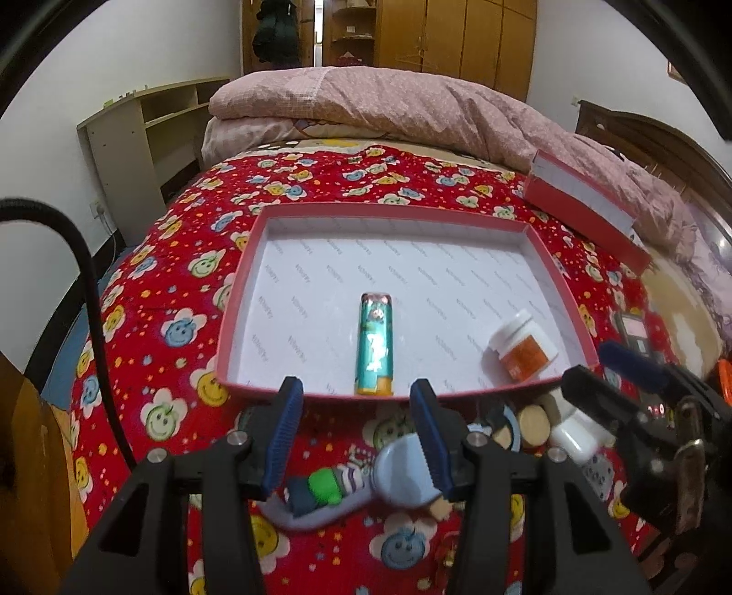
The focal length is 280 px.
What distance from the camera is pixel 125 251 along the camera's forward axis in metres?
1.083

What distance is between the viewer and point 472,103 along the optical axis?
1.801 feet

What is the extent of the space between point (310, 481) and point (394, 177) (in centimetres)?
40.0

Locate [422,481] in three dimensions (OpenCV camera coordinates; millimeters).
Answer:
(36, 89, 126)

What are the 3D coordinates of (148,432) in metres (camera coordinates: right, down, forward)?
(-0.145, 0.084, 0.145)

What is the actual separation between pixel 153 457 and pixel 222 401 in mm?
113

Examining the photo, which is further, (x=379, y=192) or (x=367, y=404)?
(x=379, y=192)

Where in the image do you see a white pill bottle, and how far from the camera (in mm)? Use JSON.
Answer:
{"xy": [522, 347], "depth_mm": 166}

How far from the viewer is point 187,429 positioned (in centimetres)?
15.4

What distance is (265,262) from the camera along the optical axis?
239 mm

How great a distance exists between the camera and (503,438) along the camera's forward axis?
5.88 inches

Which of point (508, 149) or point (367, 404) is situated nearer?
point (367, 404)

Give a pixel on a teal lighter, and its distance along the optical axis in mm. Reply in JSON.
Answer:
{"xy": [375, 343], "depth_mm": 187}

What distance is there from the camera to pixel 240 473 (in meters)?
0.064

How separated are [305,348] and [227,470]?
134 mm

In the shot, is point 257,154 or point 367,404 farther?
point 257,154

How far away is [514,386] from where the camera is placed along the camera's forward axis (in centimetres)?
15.2

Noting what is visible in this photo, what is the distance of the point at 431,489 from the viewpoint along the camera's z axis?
0.125 metres

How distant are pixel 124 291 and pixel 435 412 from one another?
294 millimetres

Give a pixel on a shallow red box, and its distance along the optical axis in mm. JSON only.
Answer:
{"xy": [238, 293], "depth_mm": 189}
